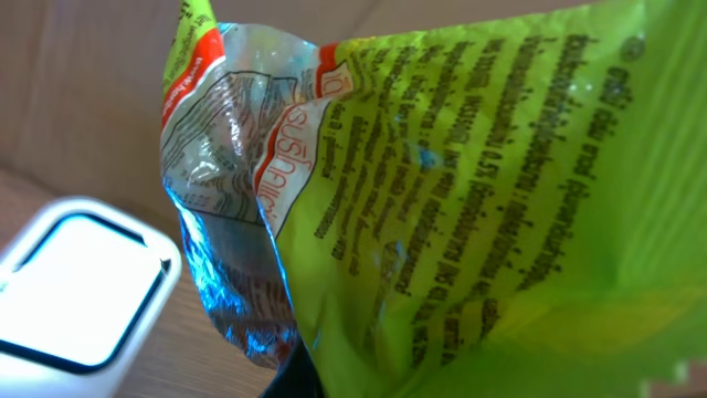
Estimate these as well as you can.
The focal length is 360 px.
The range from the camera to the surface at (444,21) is 0.195 m.
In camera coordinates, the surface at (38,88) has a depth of 0.248 m.
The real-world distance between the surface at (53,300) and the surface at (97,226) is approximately 0.047 m.
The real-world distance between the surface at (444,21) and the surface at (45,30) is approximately 0.241 m.
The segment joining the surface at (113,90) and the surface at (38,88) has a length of 0.055 m.
